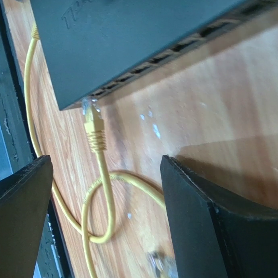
Q1. How far does the yellow plug @ [94, 123] sit from the gripper fingertips? Reply in plain English.
A1. Close to 0.038m.

